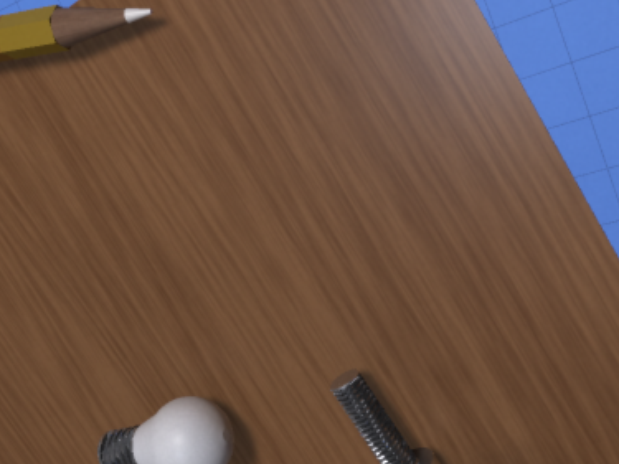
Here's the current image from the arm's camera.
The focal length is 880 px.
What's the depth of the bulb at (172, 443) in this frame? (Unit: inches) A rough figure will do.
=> 8in.
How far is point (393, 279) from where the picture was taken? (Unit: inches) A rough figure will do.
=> 8in.
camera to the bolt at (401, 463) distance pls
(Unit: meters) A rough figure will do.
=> 0.20m.
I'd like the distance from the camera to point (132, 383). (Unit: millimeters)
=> 232mm.
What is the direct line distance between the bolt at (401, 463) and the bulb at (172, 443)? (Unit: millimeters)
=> 54mm.
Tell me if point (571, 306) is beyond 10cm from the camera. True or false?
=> True.
